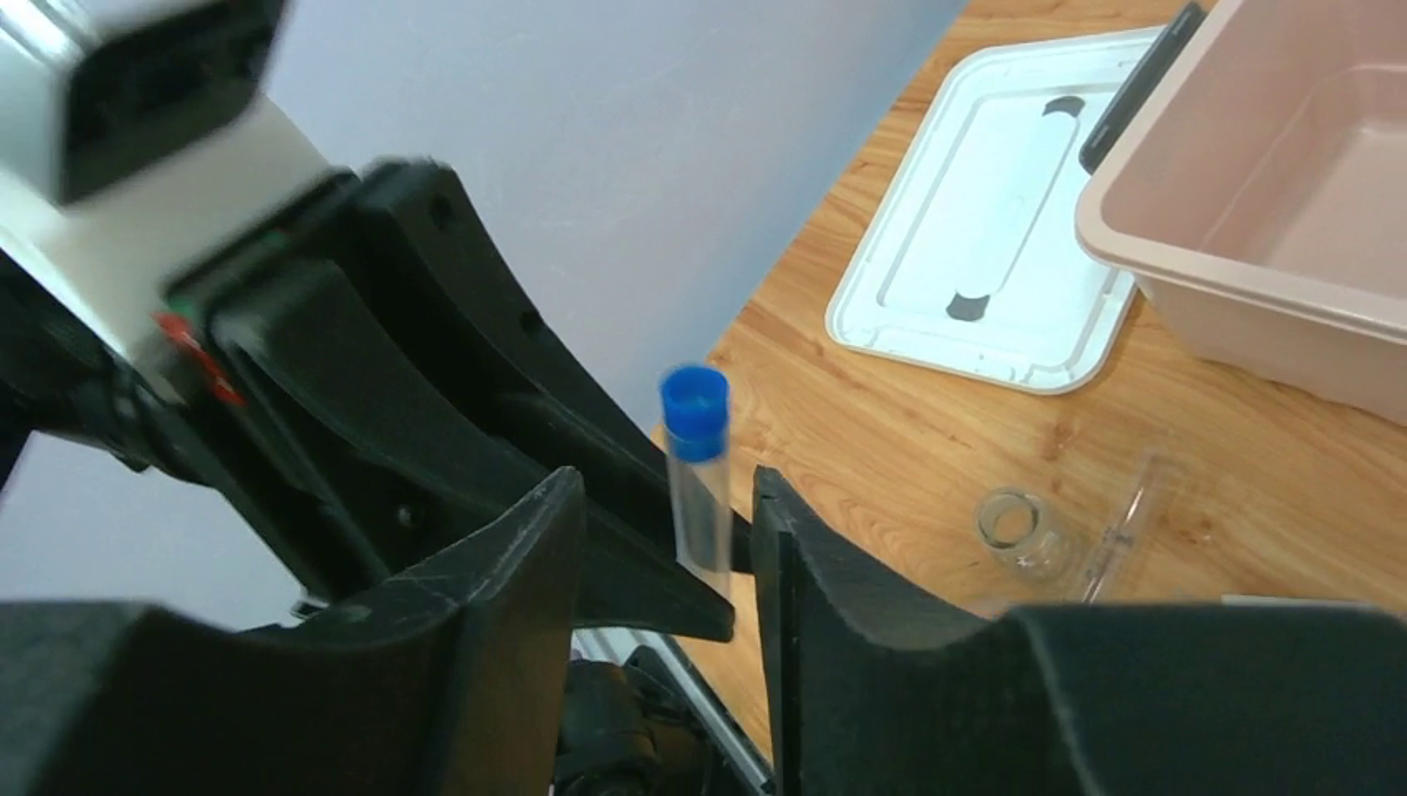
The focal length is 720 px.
Query: need distance the blue-capped tube seen at <696, 385> to the pink bin seen at <1243, 203>
I need it in millimeters.
Result: Going straight from the blue-capped tube seen at <696, 385> to the pink bin seen at <1243, 203> covers 427 mm.
Query: Camera distance of the blue-capped tube seen at <696, 385>? I need it in millimeters.
Result: The z-distance from the camera to the blue-capped tube seen at <696, 385> is 135 mm.
Query: gripper aperture needed for the blue-capped tube seen at <696, 385>? I need it in millimeters.
Result: The real width of the blue-capped tube seen at <696, 385> is roughly 12 mm.
Query: What is the depth value of the white lid seen at <974, 297>? I need it in millimeters.
Result: The estimated depth of the white lid seen at <974, 297> from the camera is 525 mm.
